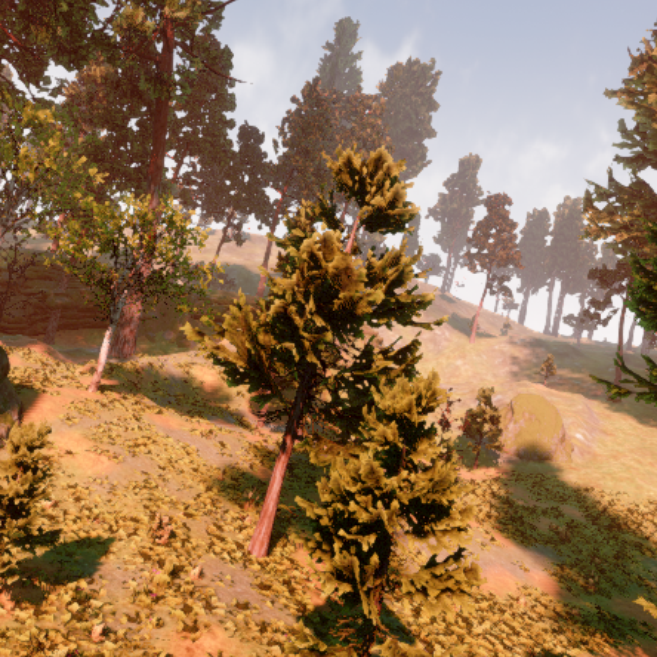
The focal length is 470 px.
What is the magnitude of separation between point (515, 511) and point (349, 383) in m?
18.3

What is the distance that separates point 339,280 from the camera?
13.8m

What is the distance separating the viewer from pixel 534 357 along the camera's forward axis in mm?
72720

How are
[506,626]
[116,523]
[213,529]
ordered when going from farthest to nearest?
[506,626], [213,529], [116,523]

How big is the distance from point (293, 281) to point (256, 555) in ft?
28.1

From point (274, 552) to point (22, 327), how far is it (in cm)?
3723

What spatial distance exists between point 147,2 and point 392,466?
114 feet

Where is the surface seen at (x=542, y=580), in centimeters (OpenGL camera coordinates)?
(918, -1082, -2185)

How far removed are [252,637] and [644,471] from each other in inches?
1426

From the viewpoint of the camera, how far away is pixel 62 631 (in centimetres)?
951

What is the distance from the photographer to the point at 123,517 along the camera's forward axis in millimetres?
14917

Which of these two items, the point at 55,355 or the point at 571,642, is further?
the point at 55,355

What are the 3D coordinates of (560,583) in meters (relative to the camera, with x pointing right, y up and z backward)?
(9.95, -10.95, -21.91)

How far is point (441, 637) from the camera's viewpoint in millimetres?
14100

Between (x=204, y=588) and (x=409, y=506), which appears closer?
(x=409, y=506)

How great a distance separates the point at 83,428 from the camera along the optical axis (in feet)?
61.4

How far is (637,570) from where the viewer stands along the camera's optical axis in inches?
951

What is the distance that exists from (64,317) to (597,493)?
44.9 m

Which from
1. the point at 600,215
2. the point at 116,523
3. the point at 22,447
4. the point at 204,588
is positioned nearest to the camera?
the point at 22,447

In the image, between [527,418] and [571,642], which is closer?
[571,642]

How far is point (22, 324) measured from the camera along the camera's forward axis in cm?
4154

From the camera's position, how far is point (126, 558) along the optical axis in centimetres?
1296

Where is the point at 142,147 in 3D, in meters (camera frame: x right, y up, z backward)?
(-18.22, 17.80, -44.23)
